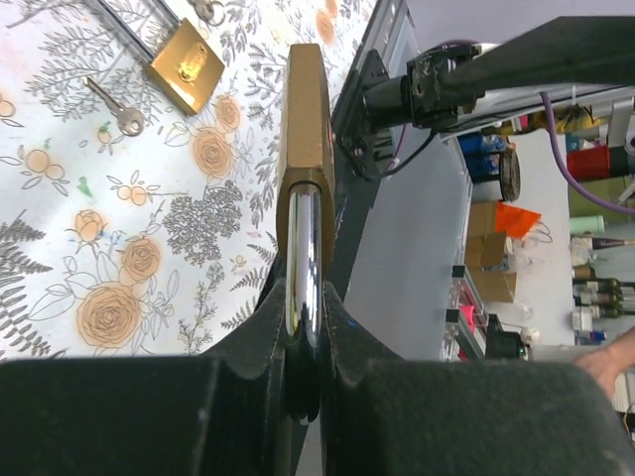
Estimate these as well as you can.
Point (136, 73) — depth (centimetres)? 26.4
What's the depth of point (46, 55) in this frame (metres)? 0.219
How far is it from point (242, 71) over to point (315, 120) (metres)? 0.284
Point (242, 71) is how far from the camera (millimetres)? 348
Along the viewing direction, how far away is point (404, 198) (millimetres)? 646
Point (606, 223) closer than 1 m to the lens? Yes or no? No
